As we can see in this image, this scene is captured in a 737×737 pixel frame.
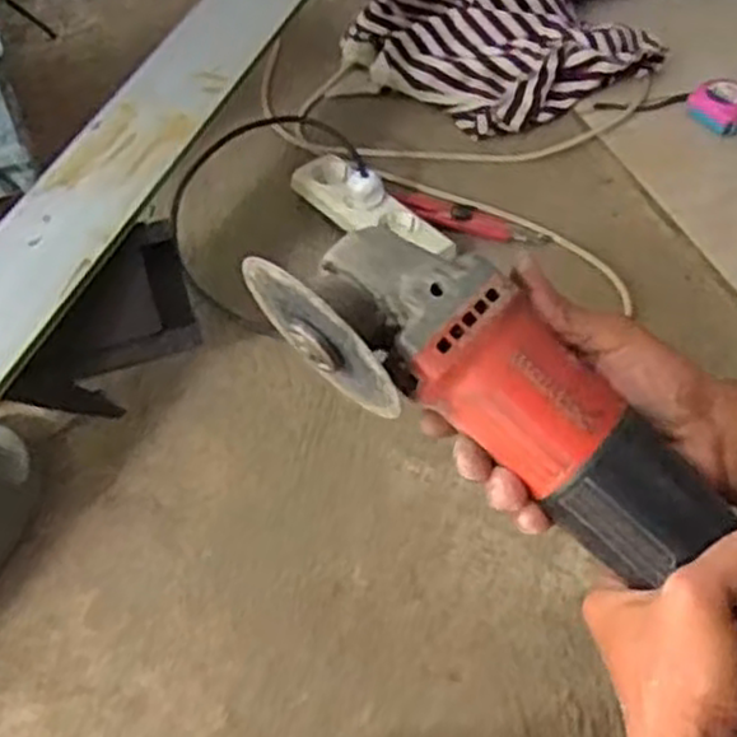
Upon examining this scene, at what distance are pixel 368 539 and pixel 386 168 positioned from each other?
44.6 centimetres

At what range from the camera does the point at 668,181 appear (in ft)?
3.201

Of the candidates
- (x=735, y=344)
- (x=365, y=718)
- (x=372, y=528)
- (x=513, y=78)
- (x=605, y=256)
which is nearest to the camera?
(x=365, y=718)

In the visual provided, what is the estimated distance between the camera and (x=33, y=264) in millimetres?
674

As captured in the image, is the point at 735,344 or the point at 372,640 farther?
the point at 735,344

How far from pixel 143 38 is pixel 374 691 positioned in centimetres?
90.5

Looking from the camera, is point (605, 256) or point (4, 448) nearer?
point (4, 448)

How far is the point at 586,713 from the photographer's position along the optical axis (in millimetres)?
632

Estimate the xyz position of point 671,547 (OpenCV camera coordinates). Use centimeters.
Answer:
(13.0, 7.7, 39.1)

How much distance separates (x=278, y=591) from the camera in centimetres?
68.8

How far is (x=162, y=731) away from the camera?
628mm

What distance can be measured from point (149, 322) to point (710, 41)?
94.3 centimetres

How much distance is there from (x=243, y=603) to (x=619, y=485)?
36.9cm

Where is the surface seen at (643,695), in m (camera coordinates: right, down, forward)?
(0.112, 0.133, 0.376)

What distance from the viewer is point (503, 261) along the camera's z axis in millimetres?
932

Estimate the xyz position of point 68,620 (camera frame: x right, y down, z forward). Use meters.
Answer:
(-0.214, 0.180, 0.685)

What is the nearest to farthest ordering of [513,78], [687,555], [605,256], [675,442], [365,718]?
[687,555] → [675,442] → [365,718] → [605,256] → [513,78]

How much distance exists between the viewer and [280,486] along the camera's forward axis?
753 millimetres

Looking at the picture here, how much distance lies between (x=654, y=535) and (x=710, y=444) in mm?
65

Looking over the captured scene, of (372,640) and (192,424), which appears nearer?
(372,640)

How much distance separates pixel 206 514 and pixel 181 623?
91mm

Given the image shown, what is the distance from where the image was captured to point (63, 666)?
662 mm

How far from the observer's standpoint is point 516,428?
40.3cm
